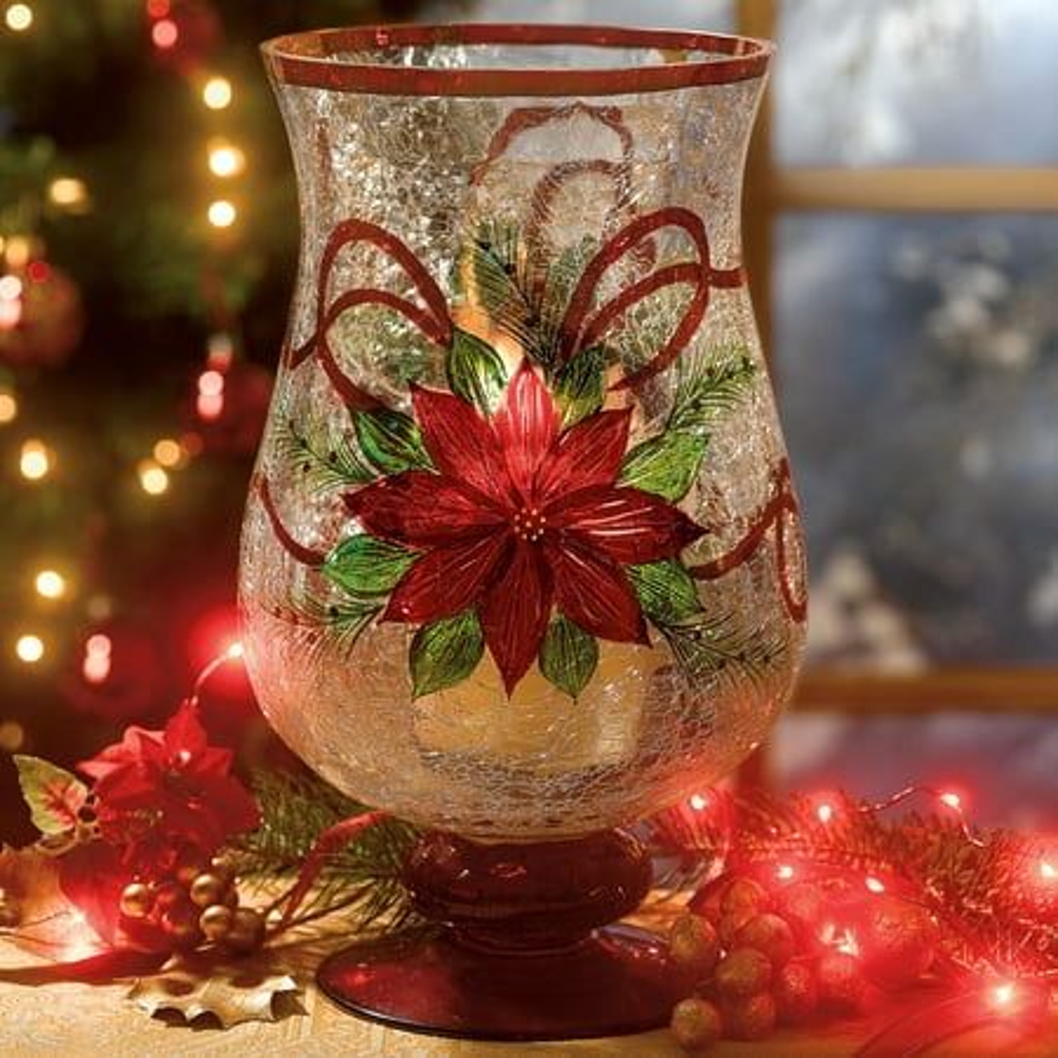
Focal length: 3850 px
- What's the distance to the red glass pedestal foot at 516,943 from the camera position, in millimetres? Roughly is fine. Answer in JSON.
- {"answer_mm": 1113}
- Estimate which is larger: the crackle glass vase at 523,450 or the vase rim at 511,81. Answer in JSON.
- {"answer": "crackle glass vase"}
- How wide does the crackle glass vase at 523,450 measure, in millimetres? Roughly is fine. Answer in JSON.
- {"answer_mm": 143}
